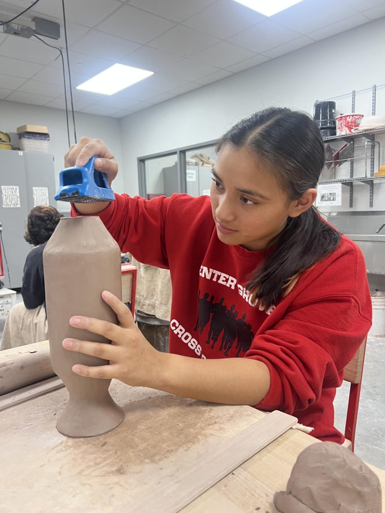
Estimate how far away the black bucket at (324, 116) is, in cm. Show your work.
Opposite edges: (324, 100), (324, 128)
Actual span: about 25.0 cm
Span in the image = 128 - 100 = 28 px
Focal length: about 370 px
Distance = focal length * actual span / span in the image = 370 * 25.0 / 28 = 330.4 cm
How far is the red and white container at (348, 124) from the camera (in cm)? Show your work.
Opposite edges: (335, 119), (362, 119)
Actual span: about 22.6 cm
Span in the image = 362 - 335 = 27 px
Distance = focal length * actual span / span in the image = 370 * 22.6 / 27 = 309.7 cm
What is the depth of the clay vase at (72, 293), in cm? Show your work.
Opposite edges: (80, 216), (88, 438)
Actual span: about 36.1 cm
Span in the image = sqrt((88 - 80)^2 + (438 - 216)^2) = 222 px
Distance = focal length * actual span / span in the image = 370 * 36.1 / 222 = 60.2 cm
